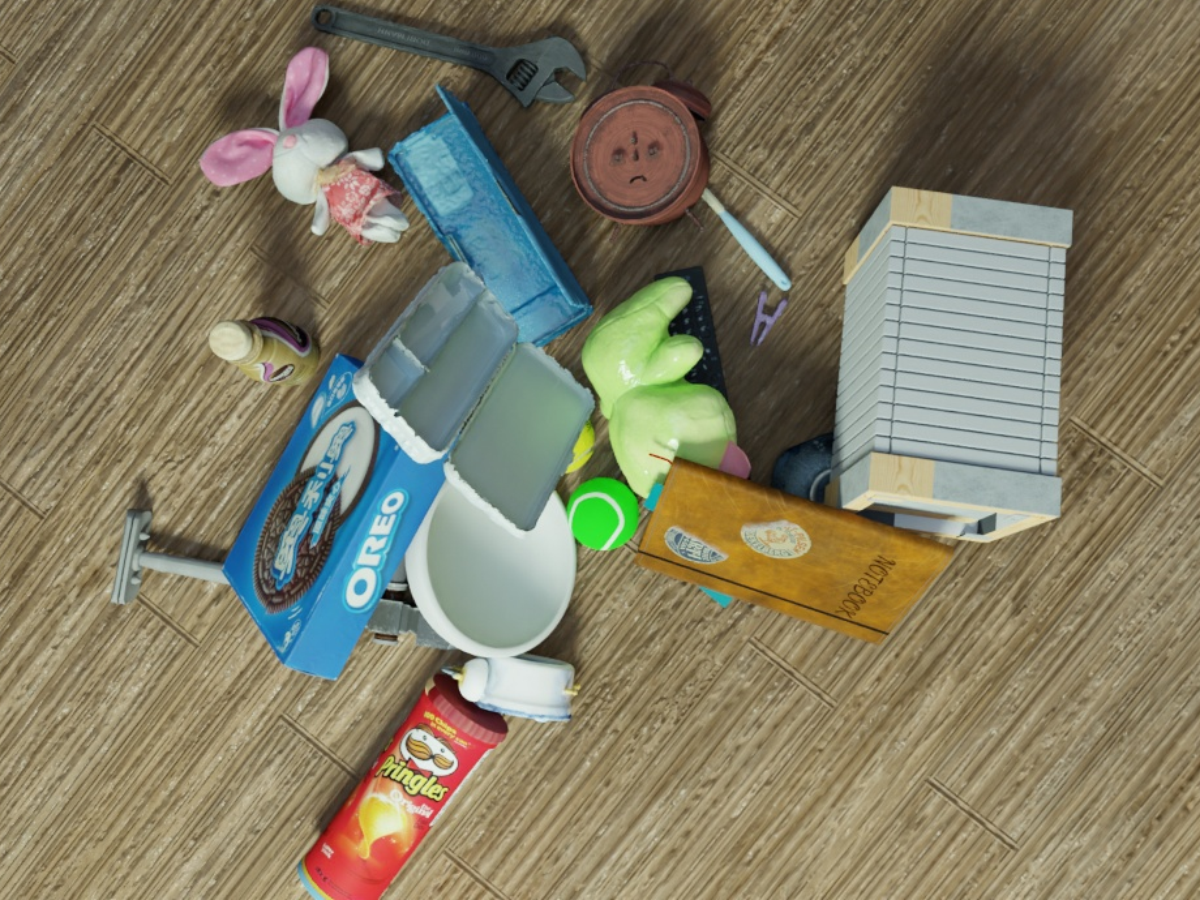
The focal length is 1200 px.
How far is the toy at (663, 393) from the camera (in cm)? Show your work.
Endpoints: (679, 274), (733, 475)
Actual span ≈ 18.0 cm
Span in the image = √((733 − 679)² + (475 − 274)²) = 208 px
Distance = focal length × actual span / span in the image = 1200 × 18.0 / 208 = 103.8 cm
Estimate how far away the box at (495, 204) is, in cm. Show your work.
Endpoints: (436, 86), (582, 322)
Actual span ≈ 24.8 cm
Span in the image = √((582 − 436)² + (322 − 86)²) = 278 px
Distance = focal length × actual span / span in the image = 1200 × 24.8 / 278 = 107.1 cm
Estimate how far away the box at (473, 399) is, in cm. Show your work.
Endpoints: (393, 322), (557, 486)
Actual span ≈ 19.0 cm
Span in the image = √((557 − 393)² + (486 − 322)²) = 232 px
Distance = focal length × actual span / span in the image = 1200 × 19.0 / 232 = 98.3 cm
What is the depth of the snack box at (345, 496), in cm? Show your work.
Endpoints: (341, 354), (325, 678)
Actual span ≈ 28.3 cm
Span in the image = √((341 − 325)² + (678 − 354)²) = 324 px
Distance = focal length × actual span / span in the image = 1200 × 28.3 / 324 = 104.8 cm
